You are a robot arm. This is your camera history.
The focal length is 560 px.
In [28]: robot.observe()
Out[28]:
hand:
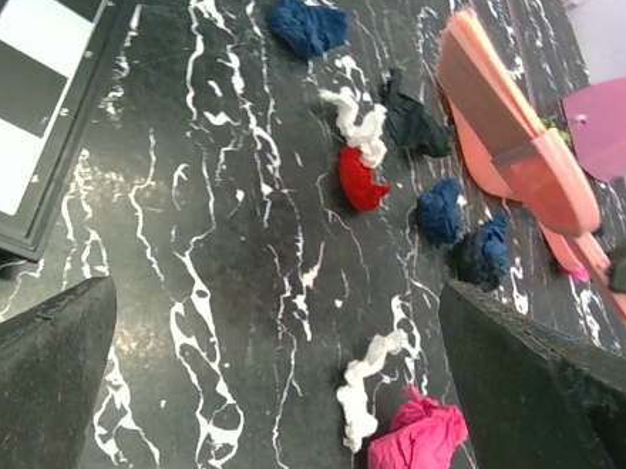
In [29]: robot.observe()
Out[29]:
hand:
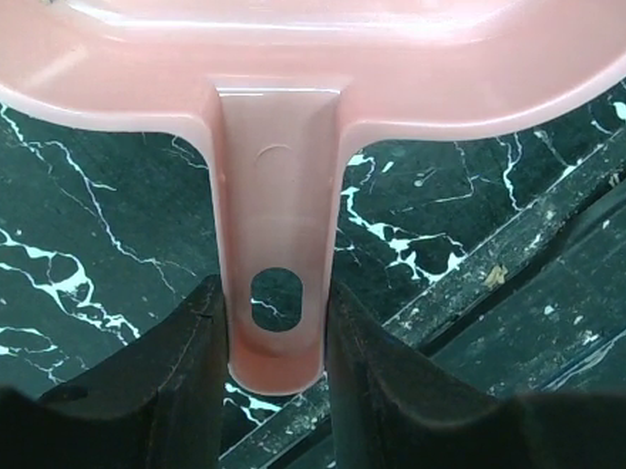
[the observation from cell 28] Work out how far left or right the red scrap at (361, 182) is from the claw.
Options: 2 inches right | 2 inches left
2 inches right
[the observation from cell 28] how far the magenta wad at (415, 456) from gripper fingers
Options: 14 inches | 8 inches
8 inches
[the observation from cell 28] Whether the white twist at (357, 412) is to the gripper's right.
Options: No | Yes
Yes
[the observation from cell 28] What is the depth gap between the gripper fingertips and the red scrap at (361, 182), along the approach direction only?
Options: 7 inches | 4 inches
7 inches
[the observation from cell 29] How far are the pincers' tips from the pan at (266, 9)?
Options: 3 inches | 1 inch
3 inches
